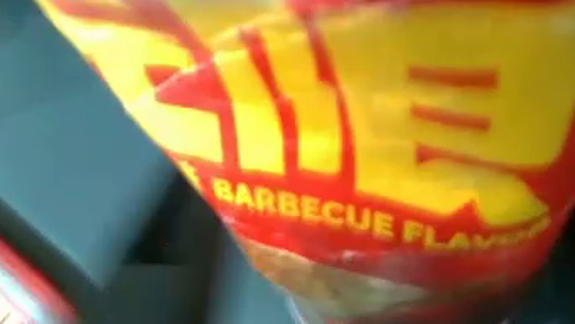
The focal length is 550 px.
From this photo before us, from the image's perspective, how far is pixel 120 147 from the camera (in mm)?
204

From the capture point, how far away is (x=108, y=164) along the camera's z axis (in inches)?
7.98

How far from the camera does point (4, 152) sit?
0.216 m

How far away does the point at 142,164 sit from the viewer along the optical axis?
0.653 feet

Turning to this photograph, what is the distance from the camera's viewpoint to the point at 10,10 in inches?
9.57

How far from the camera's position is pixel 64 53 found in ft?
0.744

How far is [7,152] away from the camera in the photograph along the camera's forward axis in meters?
0.216
